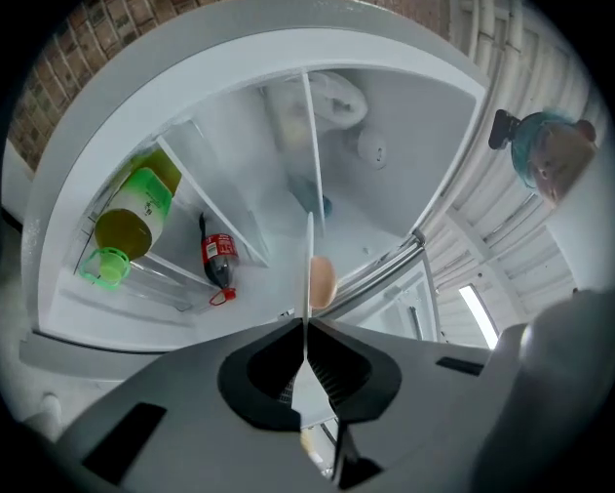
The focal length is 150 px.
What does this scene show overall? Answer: A wide-angle view looks past a dark gripper into an open, white fridge-like compartment. Inside it are bottles and an egg-shaped item, with clear plastic dividers between sections. A brick-patterned surface lies beyond it at the upper left, and part of a person's head with a blue-green covering can be seen at the right.
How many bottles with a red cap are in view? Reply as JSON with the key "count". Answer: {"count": 1}
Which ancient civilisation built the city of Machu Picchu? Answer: The Inca
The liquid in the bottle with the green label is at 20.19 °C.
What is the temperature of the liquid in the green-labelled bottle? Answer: The liquid in the green-labelled bottle is at 20.19 °C.
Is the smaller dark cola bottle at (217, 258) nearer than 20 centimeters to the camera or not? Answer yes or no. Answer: No
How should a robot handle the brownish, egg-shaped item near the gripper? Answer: Close the gripper slowly and with very light force, since it may be fragile.
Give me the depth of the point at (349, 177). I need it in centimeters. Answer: 51.4 centimeters from the camera.
